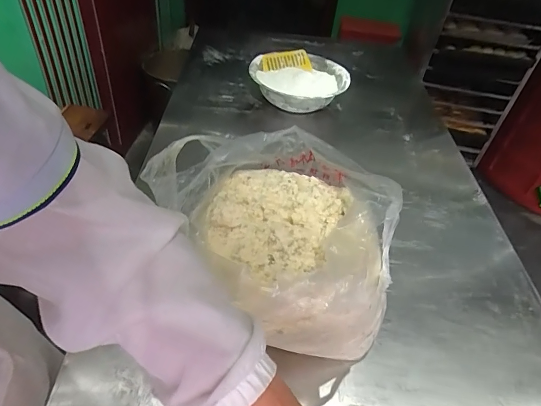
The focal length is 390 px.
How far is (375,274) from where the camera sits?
1.712ft

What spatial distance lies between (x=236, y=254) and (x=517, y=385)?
18.95 inches

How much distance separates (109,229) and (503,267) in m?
0.752

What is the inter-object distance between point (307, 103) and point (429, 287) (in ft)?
2.016

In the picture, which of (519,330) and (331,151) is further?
(519,330)

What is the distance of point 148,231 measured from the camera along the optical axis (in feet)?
0.914

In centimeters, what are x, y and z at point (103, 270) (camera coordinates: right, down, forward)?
(-11.2, 4.5, 26.2)

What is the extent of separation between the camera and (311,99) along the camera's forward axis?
1095mm

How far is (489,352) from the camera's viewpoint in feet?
2.088

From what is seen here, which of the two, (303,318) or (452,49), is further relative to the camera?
(452,49)

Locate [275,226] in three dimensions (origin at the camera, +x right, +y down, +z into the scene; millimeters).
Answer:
(7, 32, 542)

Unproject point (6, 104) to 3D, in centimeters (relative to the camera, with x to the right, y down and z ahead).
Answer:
(-14.6, -5.4, 21.5)

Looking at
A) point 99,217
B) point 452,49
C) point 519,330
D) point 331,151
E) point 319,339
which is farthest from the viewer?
point 452,49

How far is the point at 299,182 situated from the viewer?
2.176 ft

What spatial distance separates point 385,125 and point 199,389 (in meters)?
1.051

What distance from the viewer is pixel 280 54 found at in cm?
124.8

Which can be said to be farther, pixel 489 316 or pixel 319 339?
pixel 489 316

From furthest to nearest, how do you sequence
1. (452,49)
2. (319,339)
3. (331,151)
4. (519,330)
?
(452,49) > (519,330) > (331,151) > (319,339)

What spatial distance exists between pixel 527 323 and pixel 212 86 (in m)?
1.093

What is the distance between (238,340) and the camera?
0.927ft

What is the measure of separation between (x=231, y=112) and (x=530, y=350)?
875mm

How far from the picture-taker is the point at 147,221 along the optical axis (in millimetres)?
279

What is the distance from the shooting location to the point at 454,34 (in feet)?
6.328
